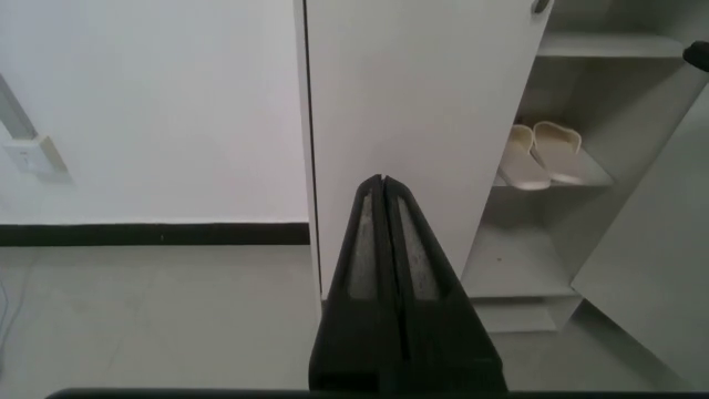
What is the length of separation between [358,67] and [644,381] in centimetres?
73.4

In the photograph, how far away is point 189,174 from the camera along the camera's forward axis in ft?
2.300

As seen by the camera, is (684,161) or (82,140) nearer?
(684,161)

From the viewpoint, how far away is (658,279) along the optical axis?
18.91 inches

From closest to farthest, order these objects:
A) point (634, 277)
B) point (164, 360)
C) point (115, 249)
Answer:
1. point (634, 277)
2. point (164, 360)
3. point (115, 249)

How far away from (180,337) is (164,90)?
43.7cm

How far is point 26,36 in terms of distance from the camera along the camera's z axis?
539 mm

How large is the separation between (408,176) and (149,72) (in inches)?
17.90

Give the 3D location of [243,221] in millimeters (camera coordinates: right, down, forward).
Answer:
(-235, 37, 777)

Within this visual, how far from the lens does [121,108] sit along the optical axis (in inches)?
24.12

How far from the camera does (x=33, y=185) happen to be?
2.309 feet

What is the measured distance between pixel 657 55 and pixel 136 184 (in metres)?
0.840

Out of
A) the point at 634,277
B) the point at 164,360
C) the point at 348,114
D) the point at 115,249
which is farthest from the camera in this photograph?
the point at 115,249

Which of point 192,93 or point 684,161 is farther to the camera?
point 192,93

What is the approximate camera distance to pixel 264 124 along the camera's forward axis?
63.9 cm

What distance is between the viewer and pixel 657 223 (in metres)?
0.461

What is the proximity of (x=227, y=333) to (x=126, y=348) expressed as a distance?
176 mm

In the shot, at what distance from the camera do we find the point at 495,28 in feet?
1.067

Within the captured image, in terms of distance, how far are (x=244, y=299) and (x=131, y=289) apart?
0.765 ft

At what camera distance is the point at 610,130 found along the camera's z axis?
0.538m

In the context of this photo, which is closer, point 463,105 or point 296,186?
point 463,105

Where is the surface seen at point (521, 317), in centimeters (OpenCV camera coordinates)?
(32.0, 21.6, 68.9)

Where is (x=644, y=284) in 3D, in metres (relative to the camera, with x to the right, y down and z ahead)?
(0.402, 0.111, 0.499)
